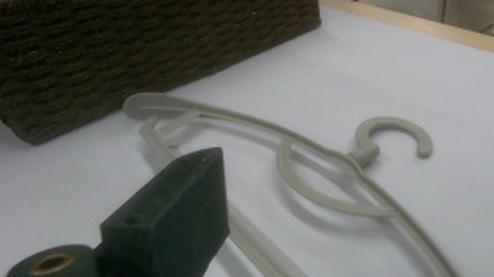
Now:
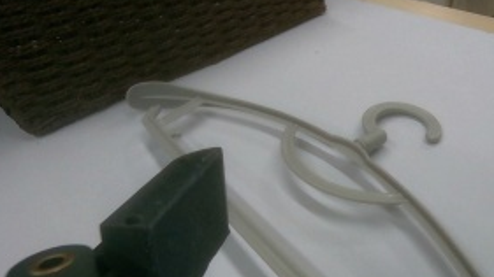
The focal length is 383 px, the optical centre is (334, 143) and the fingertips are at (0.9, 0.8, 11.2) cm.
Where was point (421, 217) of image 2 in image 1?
[412, 230]
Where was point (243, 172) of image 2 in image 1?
[239, 184]
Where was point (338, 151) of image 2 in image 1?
[332, 164]
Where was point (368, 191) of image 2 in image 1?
[361, 204]
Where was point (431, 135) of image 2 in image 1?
[422, 150]
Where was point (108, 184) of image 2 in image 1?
[105, 193]
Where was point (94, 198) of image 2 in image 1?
[91, 207]
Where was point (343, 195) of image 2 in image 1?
[337, 208]
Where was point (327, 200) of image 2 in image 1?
[322, 213]
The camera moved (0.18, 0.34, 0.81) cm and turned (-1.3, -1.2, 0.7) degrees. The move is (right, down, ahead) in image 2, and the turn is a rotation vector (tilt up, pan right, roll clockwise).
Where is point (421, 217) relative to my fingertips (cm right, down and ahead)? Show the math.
Same point in image 1: (412, 230)
Lens distortion: small
Corrected for the turn = (412, 230) rotated by (1.3, 1.2, -0.7) degrees = (421, 220)
Disparity in y = 220 - 217 = 3 px, too small to triangulate
Depth ≈ 23.1 cm
Right of the camera = (x - centre x) × depth / focal length = (421 - 334) × 23.1 / 383 = 5.2 cm
Down from the camera = (y - centre y) × depth / focal length = (217 - 143) × 23.1 / 383 = 4.5 cm
Offset = (right, down, depth) - fingertips = (5.2, 4.5, 23.1) - (0.9, 0.8, 11.2) = (4.3, 3.7, 11.9) cm
Between the fingers? no
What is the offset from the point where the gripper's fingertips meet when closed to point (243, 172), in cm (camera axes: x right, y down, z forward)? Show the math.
Same point in image 1: (239, 184)
Lens distortion: small
Corrected for the turn = (239, 184) rotated by (1.3, 1.2, -0.7) degrees = (248, 176)
Disparity in x = 248 - 243 = 5 px, too small to triangulate
Depth ≈ 28.9 cm
Right of the camera = (x - centre x) × depth / focal length = (243 - 334) × 28.9 / 383 = -6.9 cm
Down from the camera = (y - centre y) × depth / focal length = (172 - 143) × 28.9 / 383 = 2.2 cm
Offset = (right, down, depth) - fingertips = (-6.9, 2.2, 28.9) - (0.9, 0.8, 11.2) = (-7.8, 1.4, 17.7) cm
Between the fingers? no
